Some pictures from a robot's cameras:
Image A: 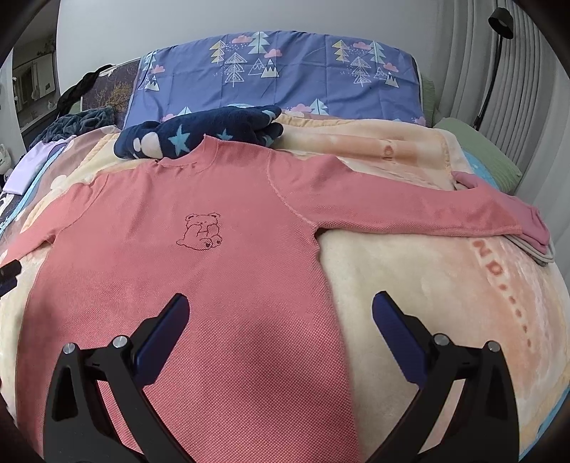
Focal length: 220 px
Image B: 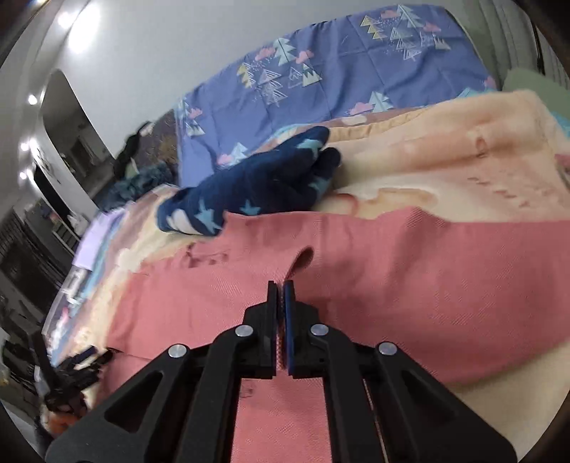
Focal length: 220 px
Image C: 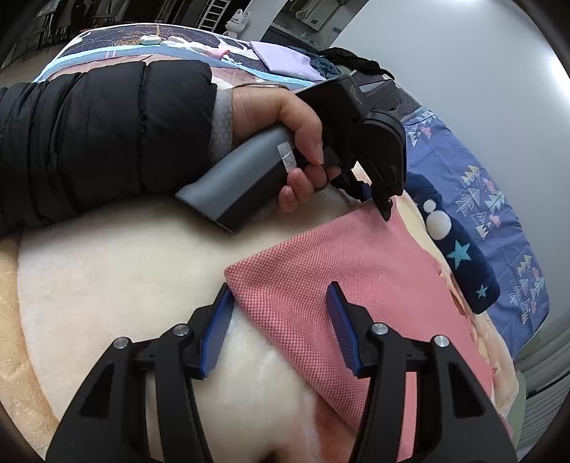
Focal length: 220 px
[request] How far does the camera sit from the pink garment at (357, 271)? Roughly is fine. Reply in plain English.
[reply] Measured from the camera, the pink garment at (357, 271) is 148 mm away.
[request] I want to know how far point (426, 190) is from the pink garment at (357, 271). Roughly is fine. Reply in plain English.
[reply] Point (426, 190) and the pink garment at (357, 271) sit about 390 mm from each other.
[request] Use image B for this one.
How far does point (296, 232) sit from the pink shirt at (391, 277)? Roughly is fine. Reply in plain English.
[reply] A string stretched from the pink shirt at (391, 277) to point (296, 232) would measure 111 mm.
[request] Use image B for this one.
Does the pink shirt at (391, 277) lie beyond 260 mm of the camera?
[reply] No
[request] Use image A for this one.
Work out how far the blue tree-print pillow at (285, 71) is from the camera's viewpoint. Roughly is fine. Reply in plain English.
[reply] In camera coordinates, the blue tree-print pillow at (285, 71) has a depth of 811 mm.
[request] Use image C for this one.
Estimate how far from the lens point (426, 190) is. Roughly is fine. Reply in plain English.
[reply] In camera coordinates, point (426, 190) has a depth of 404 mm.
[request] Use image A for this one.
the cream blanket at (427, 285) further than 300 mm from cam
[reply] No
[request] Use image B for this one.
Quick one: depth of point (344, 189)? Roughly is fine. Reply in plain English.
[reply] The image puts point (344, 189) at a depth of 302 mm.
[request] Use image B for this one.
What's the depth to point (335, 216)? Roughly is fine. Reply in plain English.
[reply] The image puts point (335, 216) at a depth of 218 mm.
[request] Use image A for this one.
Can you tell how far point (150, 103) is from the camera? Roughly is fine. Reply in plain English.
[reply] The estimated depth of point (150, 103) from the camera is 786 mm.
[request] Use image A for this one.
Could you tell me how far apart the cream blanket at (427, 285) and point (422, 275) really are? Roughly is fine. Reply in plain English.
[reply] Measured in 3D, the distance from the cream blanket at (427, 285) to point (422, 275) is 12 mm.
